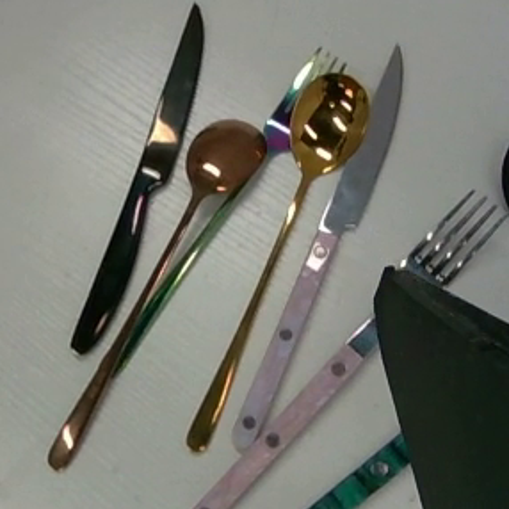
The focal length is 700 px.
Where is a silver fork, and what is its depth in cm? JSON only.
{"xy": [449, 246], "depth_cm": 35.6}
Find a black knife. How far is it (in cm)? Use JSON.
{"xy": [164, 143], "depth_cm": 39.4}
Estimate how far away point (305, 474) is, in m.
0.327
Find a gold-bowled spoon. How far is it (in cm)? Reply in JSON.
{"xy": [226, 152], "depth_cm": 37.8}
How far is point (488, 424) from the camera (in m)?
0.093
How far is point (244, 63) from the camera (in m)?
0.409
